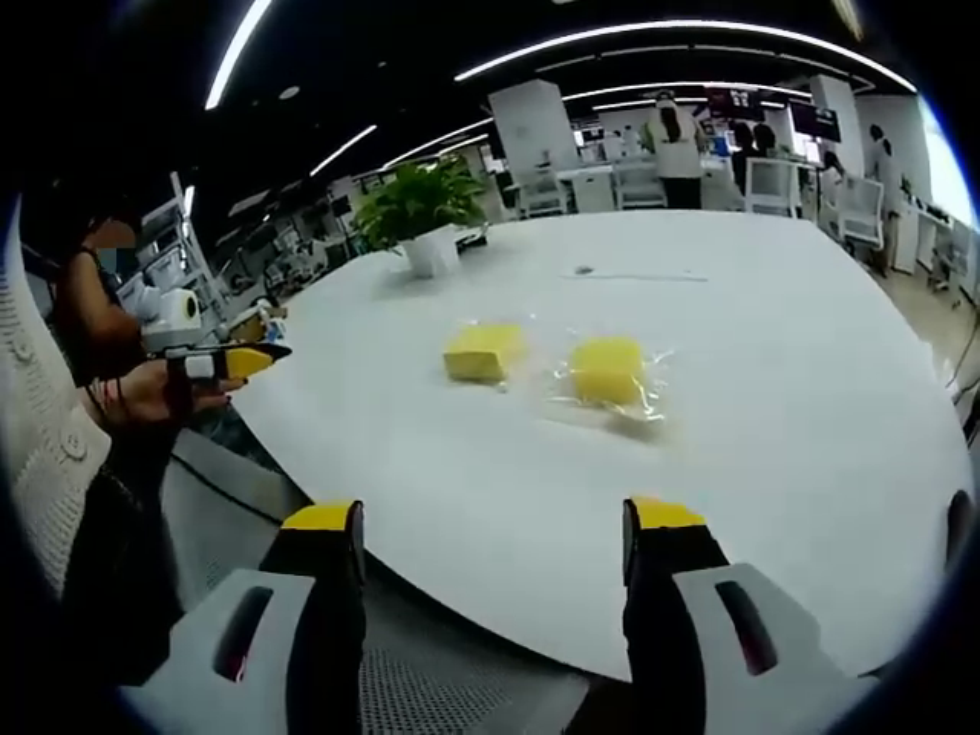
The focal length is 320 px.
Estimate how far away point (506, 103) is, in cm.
415.6
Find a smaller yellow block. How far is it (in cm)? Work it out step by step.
Pixel: (481, 352)
Endpoints: (444, 352), (524, 352)
Apparent size = 524 - 444 = 80 px
Actual size ≈ 10.6 cm
Distance = focal length · actual size / apparent size = 320 · 10.6 / 80 = 42.4 cm
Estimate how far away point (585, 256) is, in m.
0.71
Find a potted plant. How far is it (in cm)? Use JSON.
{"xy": [417, 210], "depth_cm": 74.3}
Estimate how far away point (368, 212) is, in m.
0.79
